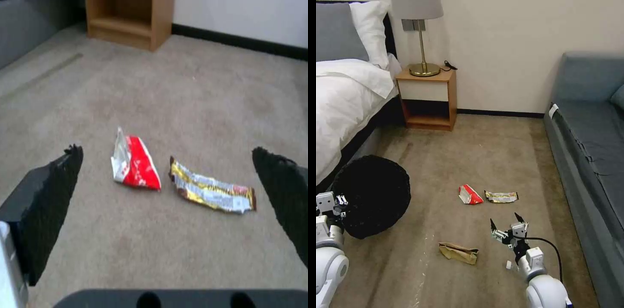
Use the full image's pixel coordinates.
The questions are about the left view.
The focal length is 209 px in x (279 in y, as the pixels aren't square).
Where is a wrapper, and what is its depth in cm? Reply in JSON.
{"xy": [211, 191], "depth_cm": 46.7}
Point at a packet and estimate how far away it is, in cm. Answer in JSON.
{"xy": [136, 165], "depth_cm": 48.1}
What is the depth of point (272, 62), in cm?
106.1
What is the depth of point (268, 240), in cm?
40.2
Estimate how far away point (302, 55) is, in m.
1.091
